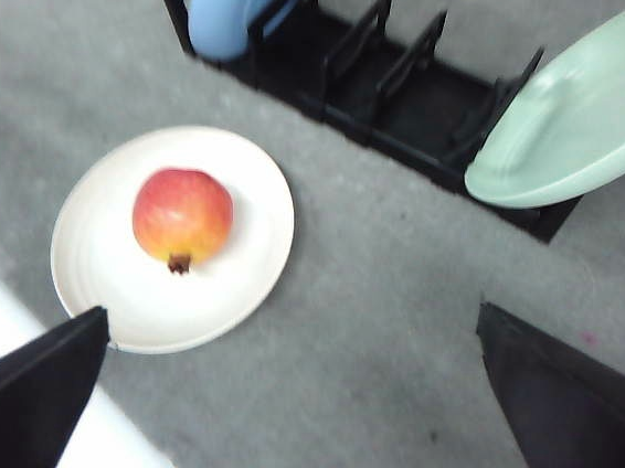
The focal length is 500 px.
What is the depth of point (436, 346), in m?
0.367
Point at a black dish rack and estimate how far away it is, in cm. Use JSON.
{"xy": [398, 100], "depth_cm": 47.5}
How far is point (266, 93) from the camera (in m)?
0.504
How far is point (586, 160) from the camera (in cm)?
28.2
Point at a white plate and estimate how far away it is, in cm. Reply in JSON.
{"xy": [159, 310], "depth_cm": 39.7}
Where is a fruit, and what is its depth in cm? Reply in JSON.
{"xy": [181, 216], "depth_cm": 37.2}
